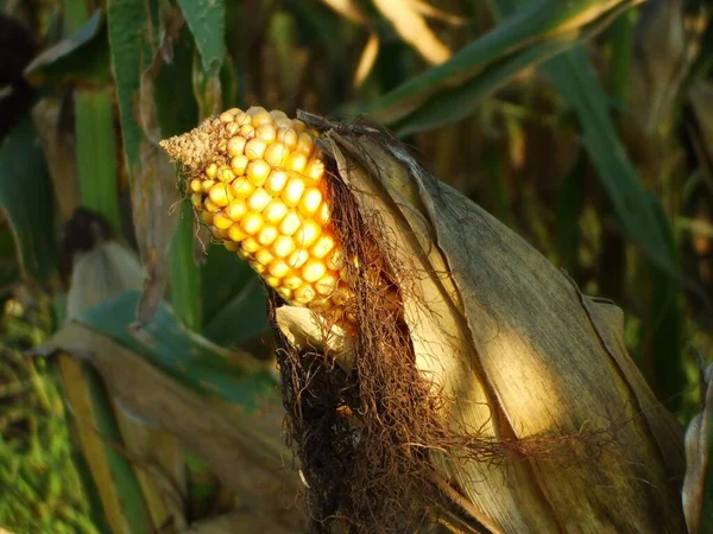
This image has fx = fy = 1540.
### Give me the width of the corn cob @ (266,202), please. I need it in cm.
About 4.1 cm, judging by the image.

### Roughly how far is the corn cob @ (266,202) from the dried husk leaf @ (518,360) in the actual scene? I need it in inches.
Close to 3.9 in.

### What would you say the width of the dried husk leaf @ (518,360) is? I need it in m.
Approximately 0.077 m.

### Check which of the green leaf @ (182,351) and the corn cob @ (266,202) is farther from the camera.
The more distant is the green leaf.

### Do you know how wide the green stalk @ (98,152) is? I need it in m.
About 0.019 m.

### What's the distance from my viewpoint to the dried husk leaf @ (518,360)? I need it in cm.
Approximately 50.7 cm.

